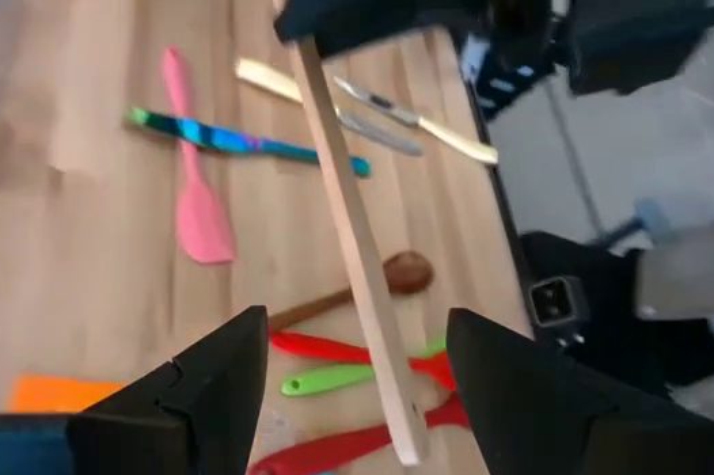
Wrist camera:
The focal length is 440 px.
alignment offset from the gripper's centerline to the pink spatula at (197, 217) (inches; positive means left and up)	4.2, -1.5
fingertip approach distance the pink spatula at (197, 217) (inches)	9.2
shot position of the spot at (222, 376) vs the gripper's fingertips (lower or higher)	lower
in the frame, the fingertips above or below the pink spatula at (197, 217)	below
